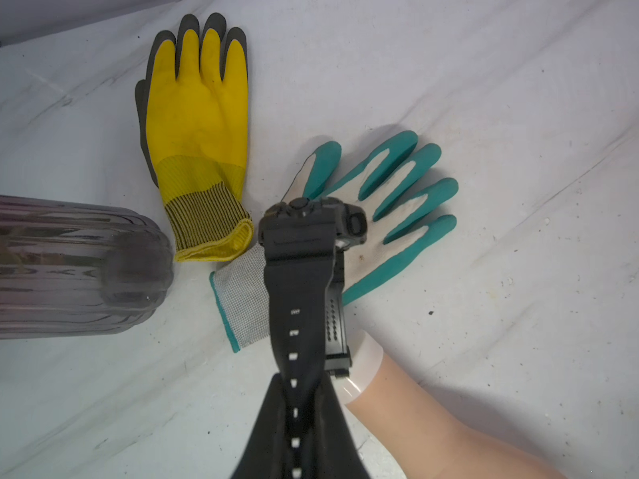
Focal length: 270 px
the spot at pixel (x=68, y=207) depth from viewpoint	17.6 cm
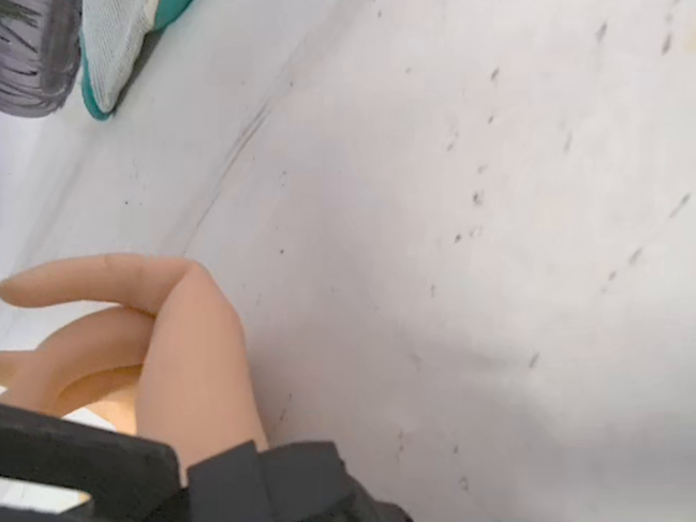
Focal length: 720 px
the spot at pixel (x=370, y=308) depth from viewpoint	17.5 cm
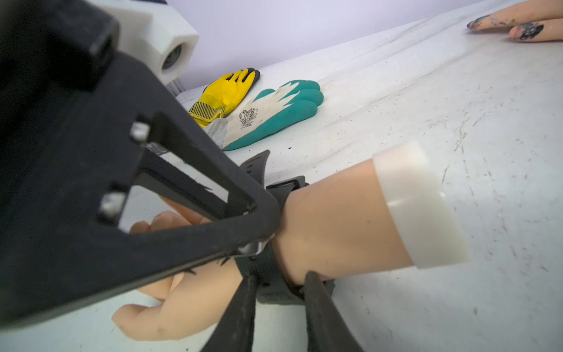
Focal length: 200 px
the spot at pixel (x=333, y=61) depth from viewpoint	38.9 cm
